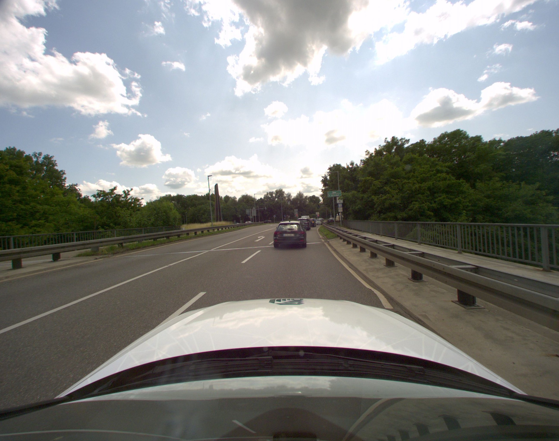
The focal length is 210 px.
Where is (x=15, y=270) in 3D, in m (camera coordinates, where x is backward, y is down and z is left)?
(-6.65, 1.60, 8.53)

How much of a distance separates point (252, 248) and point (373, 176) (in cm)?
2400

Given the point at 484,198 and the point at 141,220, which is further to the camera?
the point at 484,198

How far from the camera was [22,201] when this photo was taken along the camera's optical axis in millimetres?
11691

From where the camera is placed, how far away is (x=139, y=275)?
5.83 meters

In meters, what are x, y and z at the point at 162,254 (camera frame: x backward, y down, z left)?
(-9.65, 1.62, 5.57)

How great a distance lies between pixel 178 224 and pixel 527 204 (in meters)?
40.0

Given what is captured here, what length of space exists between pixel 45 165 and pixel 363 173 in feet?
317

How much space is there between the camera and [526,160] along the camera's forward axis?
37148 mm

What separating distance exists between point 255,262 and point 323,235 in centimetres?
1134

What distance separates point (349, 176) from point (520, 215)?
60.2ft

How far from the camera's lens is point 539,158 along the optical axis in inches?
1468

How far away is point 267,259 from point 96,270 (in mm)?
5526

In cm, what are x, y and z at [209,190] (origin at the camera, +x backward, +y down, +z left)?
(-3188, -432, 1131)

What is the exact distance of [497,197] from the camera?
23.4 m

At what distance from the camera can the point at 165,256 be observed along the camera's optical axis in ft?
30.7

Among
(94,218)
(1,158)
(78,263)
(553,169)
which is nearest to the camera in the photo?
(78,263)

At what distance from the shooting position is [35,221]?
639 inches

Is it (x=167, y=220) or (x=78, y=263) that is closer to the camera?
(x=78, y=263)

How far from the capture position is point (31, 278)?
5825mm

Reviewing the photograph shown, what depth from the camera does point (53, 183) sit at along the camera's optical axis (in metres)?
64.6

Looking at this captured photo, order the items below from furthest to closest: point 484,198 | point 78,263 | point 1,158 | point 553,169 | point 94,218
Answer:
point 553,169, point 484,198, point 94,218, point 1,158, point 78,263

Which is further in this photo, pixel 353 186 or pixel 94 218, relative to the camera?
pixel 353 186
